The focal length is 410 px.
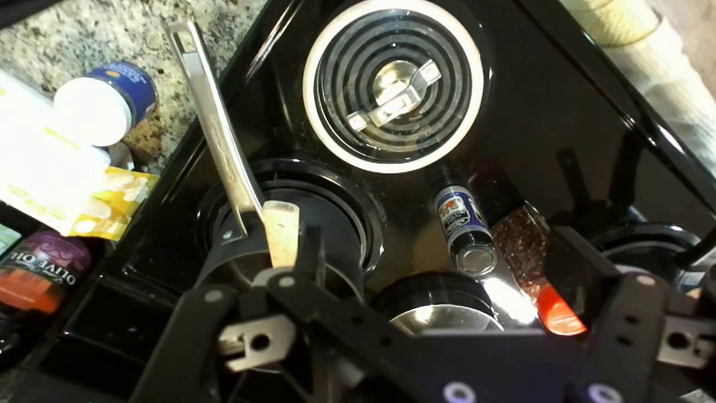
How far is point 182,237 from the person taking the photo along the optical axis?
1.688 ft

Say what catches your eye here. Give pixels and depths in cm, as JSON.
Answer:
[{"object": "white box", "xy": [41, 159], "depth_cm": 44.3}]

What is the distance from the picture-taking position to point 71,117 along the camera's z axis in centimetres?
39.9

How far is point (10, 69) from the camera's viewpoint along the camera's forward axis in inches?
17.79

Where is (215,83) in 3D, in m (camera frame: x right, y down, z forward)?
(-0.107, -0.088, 0.301)

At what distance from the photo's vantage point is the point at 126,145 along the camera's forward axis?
505mm

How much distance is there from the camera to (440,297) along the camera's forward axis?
561 millimetres

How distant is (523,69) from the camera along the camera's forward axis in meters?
0.415

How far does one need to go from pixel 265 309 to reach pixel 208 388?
0.107 ft

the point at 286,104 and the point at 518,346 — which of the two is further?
the point at 286,104

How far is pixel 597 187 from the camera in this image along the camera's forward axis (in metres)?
0.495

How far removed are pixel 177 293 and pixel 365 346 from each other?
0.550 metres

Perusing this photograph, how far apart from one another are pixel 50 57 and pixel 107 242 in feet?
0.787

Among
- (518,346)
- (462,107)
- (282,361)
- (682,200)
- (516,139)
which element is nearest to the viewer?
(518,346)

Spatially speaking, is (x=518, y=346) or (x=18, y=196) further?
(x=18, y=196)

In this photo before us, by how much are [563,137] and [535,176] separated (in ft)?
0.176

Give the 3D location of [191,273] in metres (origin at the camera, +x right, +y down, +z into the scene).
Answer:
(-0.226, 0.094, 0.546)

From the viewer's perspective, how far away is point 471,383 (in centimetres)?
7.2
